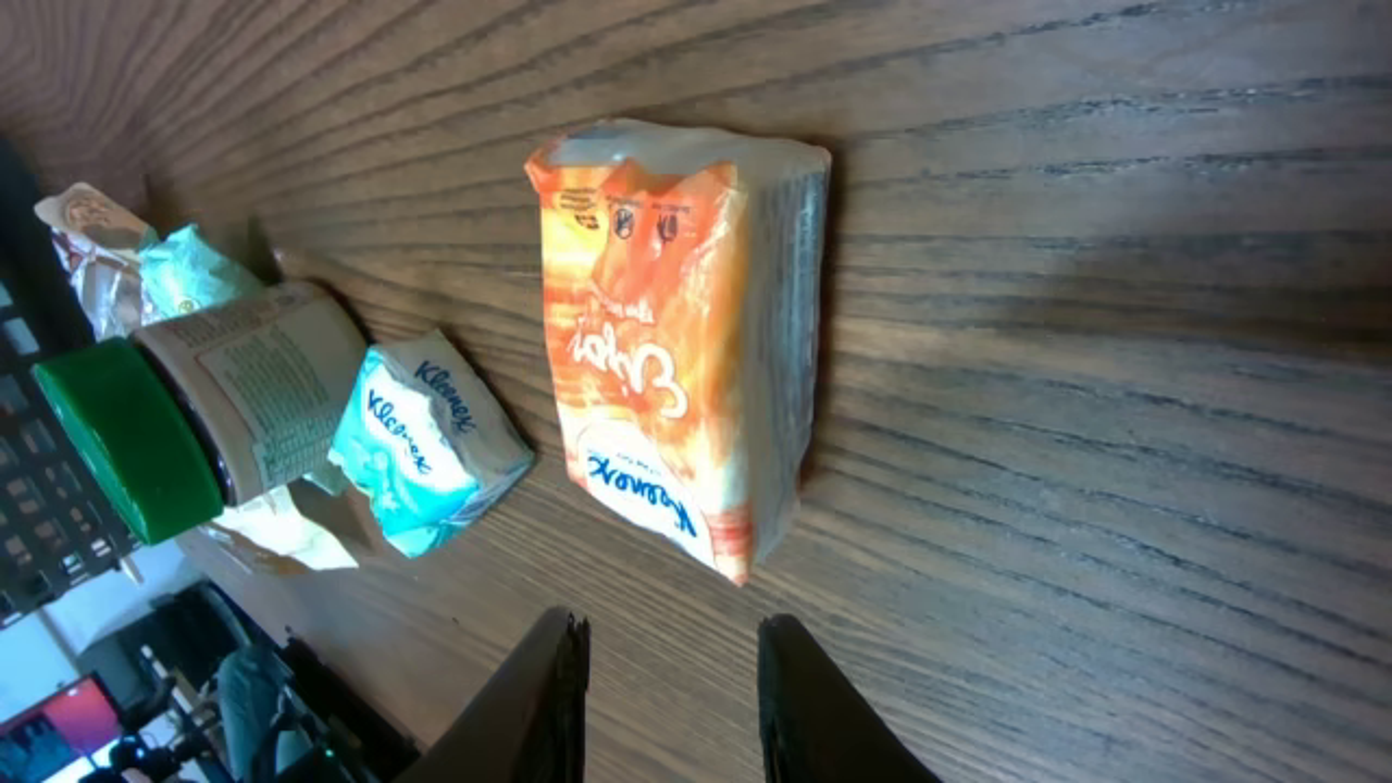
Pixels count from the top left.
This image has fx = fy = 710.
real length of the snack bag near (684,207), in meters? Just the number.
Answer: 0.072
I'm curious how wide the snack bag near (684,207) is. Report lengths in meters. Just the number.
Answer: 0.051
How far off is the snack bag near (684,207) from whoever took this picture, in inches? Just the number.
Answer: 4.1
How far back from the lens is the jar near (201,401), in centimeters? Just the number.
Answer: 21.4
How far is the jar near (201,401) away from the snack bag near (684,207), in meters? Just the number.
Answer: 0.188
